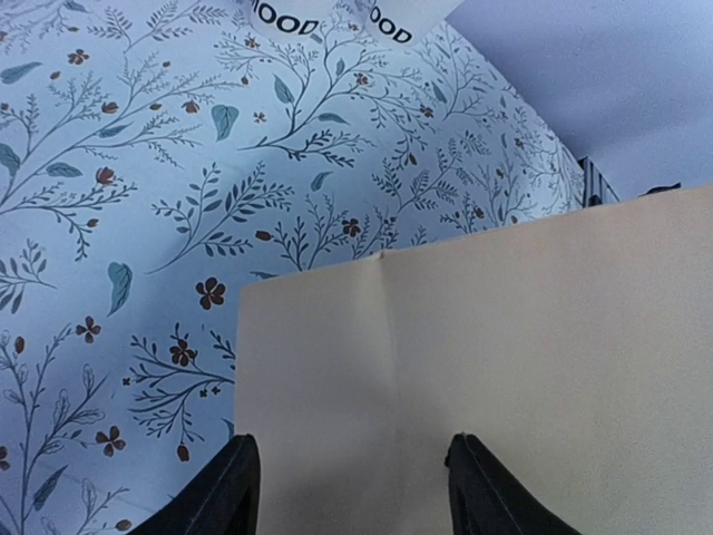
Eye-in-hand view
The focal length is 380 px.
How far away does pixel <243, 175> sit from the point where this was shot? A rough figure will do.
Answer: Roughly 23 centimeters from the viewpoint.
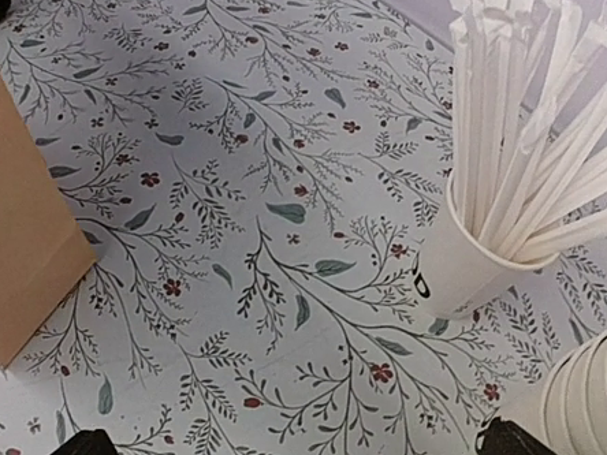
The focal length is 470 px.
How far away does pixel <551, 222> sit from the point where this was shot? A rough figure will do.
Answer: Roughly 26 centimeters from the viewpoint.
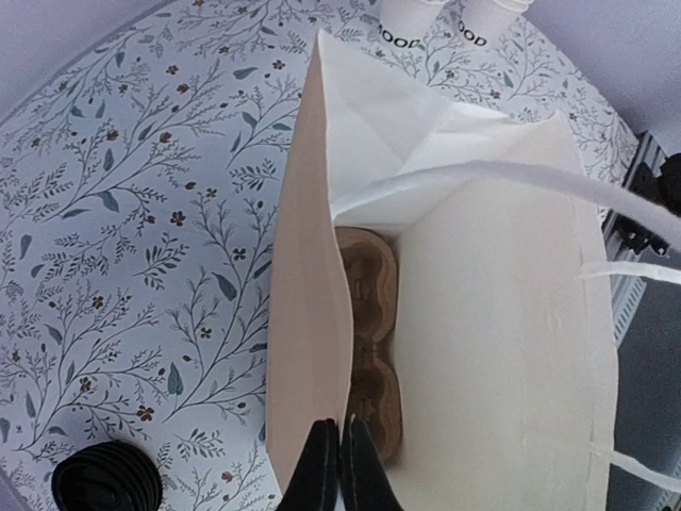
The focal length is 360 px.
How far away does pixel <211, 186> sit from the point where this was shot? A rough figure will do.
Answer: Roughly 37 centimeters from the viewpoint.
